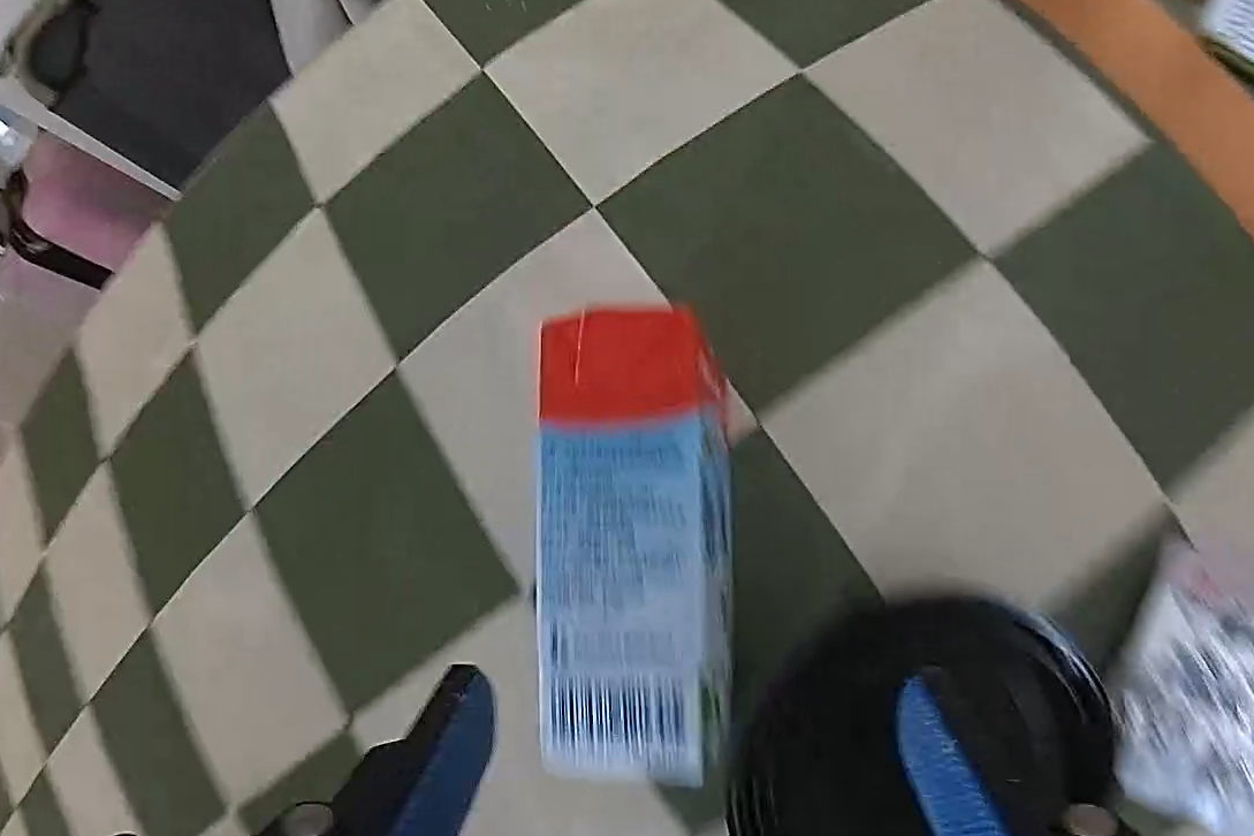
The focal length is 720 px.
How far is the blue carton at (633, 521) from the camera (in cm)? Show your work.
Real size ≈ 9.0 cm
Edge pixels: (633, 305), (633, 779)
Apparent size = 779 − 305 = 474 px
Distance from the camera = focal length × real size ÷ apparent size = 720 × 9.0 ÷ 474 = 13.7 cm
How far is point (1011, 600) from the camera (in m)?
0.159
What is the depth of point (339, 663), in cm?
19.2
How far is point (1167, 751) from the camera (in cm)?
14.6
